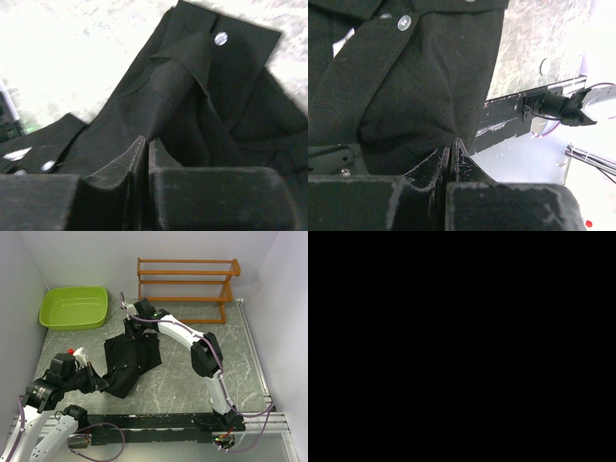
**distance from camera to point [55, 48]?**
34.7 cm.

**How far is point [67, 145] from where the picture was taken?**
30.5 cm.

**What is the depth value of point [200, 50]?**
18.0 cm.

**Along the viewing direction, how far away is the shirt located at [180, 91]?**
15.8 cm.

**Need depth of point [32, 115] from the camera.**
39.9 cm.

